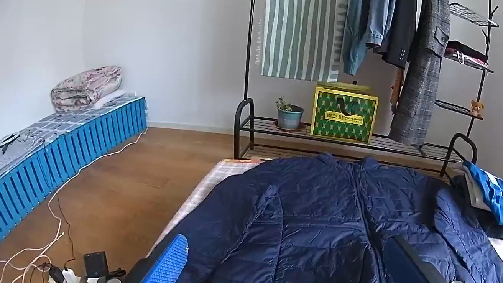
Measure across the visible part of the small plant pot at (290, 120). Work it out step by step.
Actual span ~ 12.8 cm
Opposite edges: (278, 116), (301, 117)
Apparent span = sqrt((301 - 278)**2 + (117 - 116)**2) = 23 px
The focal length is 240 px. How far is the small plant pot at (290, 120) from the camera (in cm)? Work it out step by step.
Depth = focal length * actual span / apparent span = 240 * 12.8 / 23 = 133.6 cm
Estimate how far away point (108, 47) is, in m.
1.610
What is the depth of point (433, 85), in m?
0.972
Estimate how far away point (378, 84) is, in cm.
142.3
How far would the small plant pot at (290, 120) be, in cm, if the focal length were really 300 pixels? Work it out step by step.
Depth = focal length * actual span / apparent span = 300 * 12.8 / 23 = 167.0 cm
